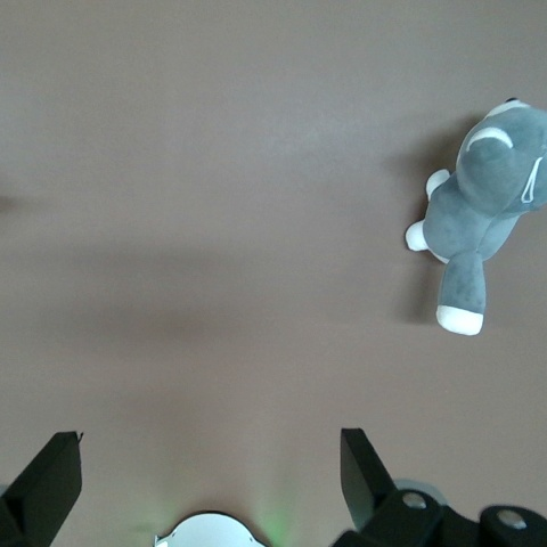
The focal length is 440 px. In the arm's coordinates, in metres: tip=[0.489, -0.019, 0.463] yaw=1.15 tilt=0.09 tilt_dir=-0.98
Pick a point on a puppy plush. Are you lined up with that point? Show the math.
Puppy plush: pixel (519, 158)
Where the gripper would land: (244, 254)
Gap right in the picture ≈ 0.285 m
Gap up in the picture ≈ 0.118 m
Picture right, in the arm's axes = (cos(yaw), sin(yaw)) = (cos(1.15), sin(1.15)) = (0.408, 0.913)
Picture up, in the arm's axes = (-sin(yaw), cos(yaw)) = (-0.913, 0.408)
Move = gap right × picture right + gap up × picture up = 0.285 × (0.408, 0.913) + 0.118 × (-0.913, 0.408) = (0.009, 0.308) m
Goal = tip + move = (0.489, -0.019) + (0.009, 0.308) = (0.498, 0.289) m
Length of the move = √(0.009² + 0.308²) = 0.308 m
Lined up (within 0.02 m)? 0.308 ≥ 0.02, so no
